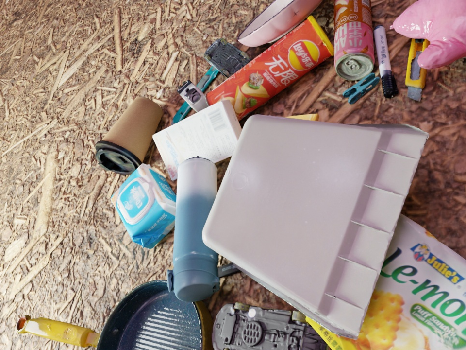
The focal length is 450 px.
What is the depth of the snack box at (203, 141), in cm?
72.4
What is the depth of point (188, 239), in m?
0.61
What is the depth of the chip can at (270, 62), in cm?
72.0
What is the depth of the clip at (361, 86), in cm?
64.6
